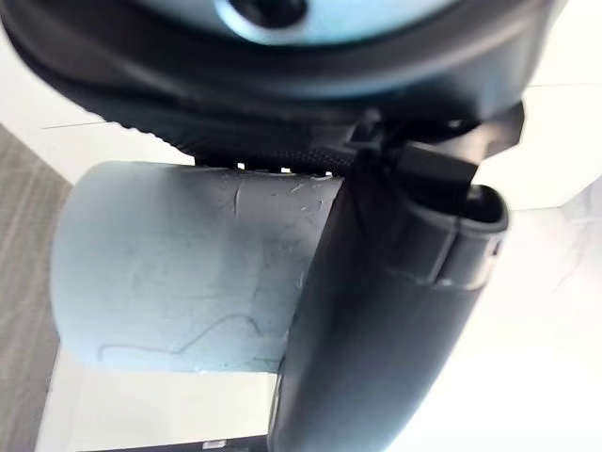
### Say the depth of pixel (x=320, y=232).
approx. 94 millimetres

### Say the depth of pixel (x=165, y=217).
approx. 96 millimetres

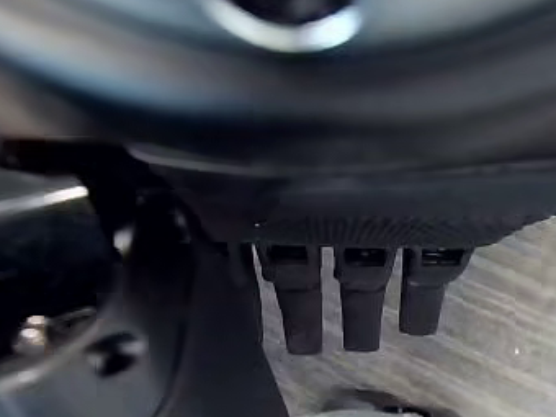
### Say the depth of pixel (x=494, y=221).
approx. 70 millimetres

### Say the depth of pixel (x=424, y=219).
approx. 69 millimetres

